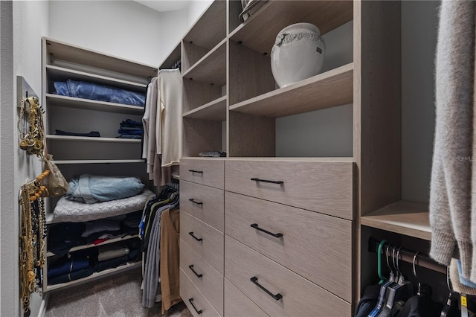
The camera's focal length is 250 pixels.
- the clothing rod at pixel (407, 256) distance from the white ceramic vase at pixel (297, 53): 36.4 in
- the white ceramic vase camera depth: 46.1 in
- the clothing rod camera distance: 32.6 in
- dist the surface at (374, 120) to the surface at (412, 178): 13.5 in
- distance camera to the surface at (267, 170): 46.1 in
